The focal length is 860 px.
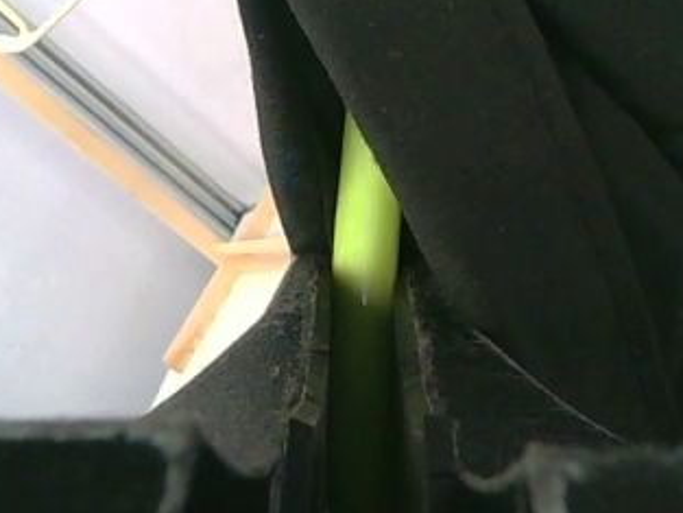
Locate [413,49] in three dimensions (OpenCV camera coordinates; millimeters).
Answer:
(11, -31, 126)

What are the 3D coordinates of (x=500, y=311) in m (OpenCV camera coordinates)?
(0.023, 0.008, 0.123)

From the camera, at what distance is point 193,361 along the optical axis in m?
0.951

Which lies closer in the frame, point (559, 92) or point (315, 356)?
point (315, 356)

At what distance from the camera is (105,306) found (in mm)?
1016

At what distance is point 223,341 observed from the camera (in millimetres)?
926

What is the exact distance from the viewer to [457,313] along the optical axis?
0.113 meters

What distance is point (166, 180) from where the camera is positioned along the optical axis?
110.5 cm

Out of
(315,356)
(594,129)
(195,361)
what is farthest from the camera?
(195,361)

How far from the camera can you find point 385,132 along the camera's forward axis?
122 mm

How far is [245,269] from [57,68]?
0.329 metres

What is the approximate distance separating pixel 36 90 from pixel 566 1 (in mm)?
804

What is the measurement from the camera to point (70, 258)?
3.272 feet

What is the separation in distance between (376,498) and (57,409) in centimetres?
90.4

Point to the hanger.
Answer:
[365,276]

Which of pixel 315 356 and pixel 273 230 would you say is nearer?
pixel 315 356

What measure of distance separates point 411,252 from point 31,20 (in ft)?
3.152

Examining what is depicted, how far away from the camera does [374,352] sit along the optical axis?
11.8 centimetres
